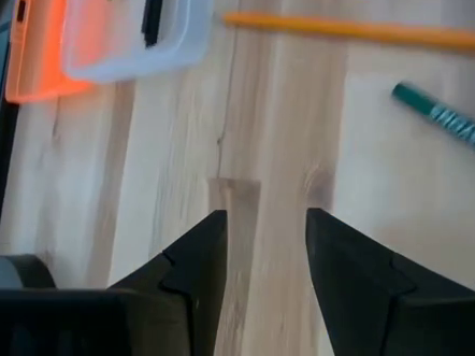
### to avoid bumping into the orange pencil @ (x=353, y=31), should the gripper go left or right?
Left.

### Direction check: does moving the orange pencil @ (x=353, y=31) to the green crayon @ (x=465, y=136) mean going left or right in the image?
Right.

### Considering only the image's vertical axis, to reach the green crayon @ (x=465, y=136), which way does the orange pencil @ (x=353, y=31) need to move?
Down.

